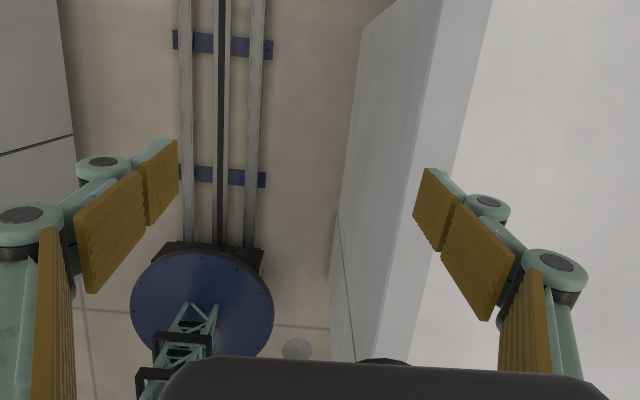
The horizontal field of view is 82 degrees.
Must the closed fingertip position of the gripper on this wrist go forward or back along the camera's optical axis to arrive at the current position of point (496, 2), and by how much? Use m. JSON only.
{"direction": "forward", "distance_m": 0.160}

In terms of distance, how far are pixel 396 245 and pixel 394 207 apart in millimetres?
54

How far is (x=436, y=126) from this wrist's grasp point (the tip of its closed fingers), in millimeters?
278

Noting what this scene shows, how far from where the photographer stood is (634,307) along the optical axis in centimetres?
49.1

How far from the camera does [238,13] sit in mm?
1174

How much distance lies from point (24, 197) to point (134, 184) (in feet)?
3.74

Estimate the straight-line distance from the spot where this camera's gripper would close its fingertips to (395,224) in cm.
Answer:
32.0

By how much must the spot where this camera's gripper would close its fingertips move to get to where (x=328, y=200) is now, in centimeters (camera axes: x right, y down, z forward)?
(4.2, 0.8, 119.1)

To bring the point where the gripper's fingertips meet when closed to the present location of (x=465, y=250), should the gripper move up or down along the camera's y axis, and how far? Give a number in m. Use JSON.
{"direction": "down", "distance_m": 0.029}

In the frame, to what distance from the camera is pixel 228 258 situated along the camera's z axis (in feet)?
3.93

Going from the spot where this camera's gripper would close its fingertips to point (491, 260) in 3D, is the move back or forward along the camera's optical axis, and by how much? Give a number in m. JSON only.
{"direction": "back", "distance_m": 0.062}

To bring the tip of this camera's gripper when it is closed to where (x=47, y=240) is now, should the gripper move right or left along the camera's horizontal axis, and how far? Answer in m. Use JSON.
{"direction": "left", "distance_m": 0.069}

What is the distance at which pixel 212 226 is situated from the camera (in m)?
1.40

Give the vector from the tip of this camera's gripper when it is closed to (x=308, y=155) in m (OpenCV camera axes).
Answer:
(-0.032, -0.155, 1.130)

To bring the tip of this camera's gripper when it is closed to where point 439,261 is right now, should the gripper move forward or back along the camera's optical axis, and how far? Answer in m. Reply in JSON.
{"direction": "forward", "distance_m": 0.260}

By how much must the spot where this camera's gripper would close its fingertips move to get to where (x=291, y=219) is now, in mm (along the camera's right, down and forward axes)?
(-100, 82, 1217)

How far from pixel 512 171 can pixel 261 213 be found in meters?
1.09

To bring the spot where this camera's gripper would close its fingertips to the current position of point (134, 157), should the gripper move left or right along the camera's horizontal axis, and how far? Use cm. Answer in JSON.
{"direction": "left", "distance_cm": 7.7}

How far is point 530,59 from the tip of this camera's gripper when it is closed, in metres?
0.32

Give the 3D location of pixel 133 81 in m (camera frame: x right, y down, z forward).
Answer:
(-0.631, -0.401, 1.244)
